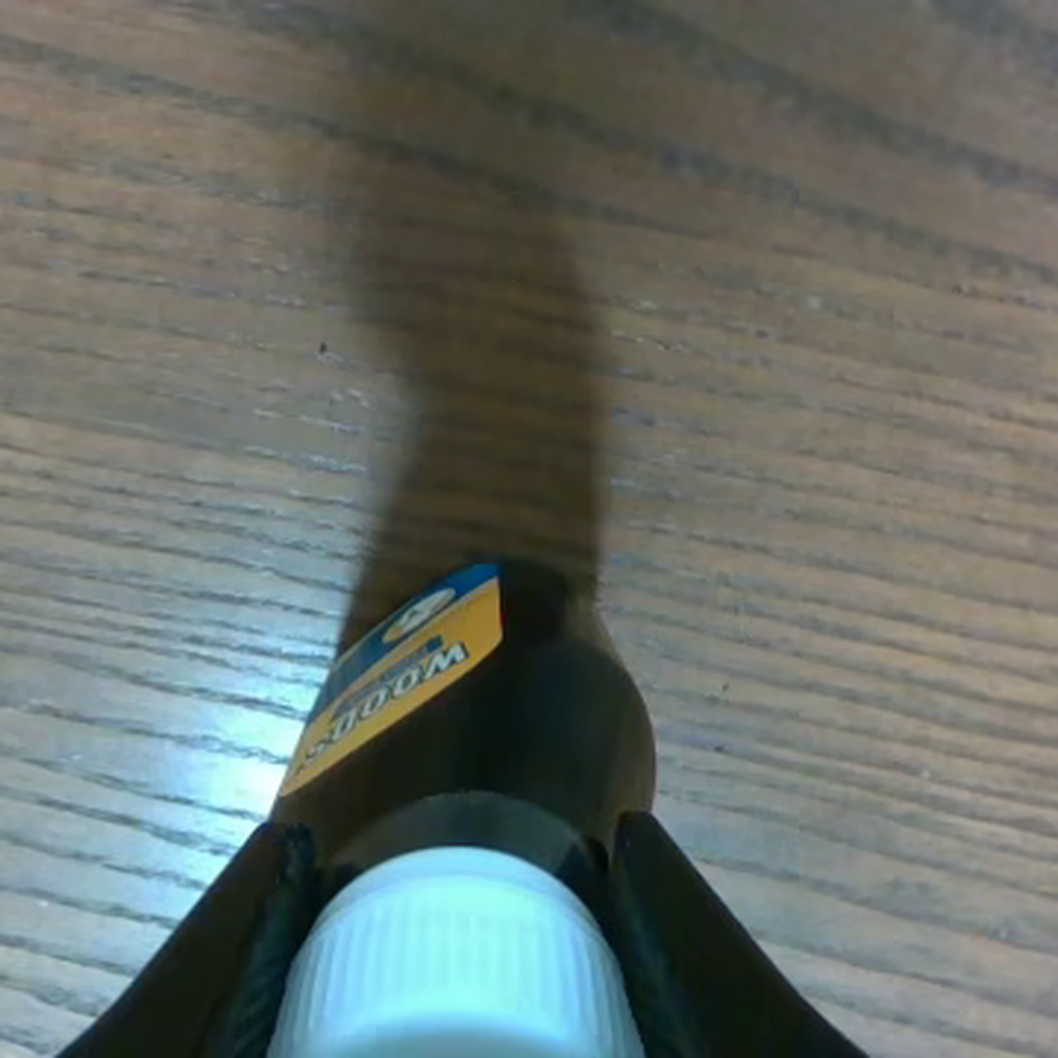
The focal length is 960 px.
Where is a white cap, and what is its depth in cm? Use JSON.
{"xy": [454, 968], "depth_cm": 6.9}
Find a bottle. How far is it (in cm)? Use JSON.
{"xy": [459, 909], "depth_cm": 7.4}
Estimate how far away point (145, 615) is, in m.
0.176
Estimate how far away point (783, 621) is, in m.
0.172
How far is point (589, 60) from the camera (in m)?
0.154
